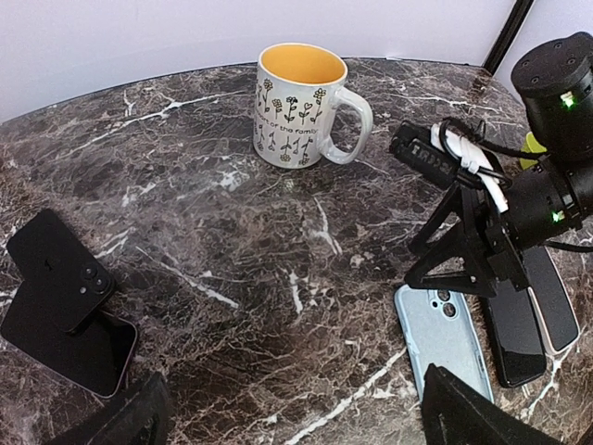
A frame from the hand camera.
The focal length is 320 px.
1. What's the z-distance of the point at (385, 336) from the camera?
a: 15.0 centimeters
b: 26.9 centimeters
b
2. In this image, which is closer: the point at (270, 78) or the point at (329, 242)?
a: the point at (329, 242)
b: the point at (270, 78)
b
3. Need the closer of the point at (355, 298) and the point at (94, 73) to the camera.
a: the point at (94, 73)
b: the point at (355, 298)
b
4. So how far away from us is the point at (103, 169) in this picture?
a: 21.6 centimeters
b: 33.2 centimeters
b
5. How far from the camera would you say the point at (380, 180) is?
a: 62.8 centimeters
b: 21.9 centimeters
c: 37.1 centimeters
c
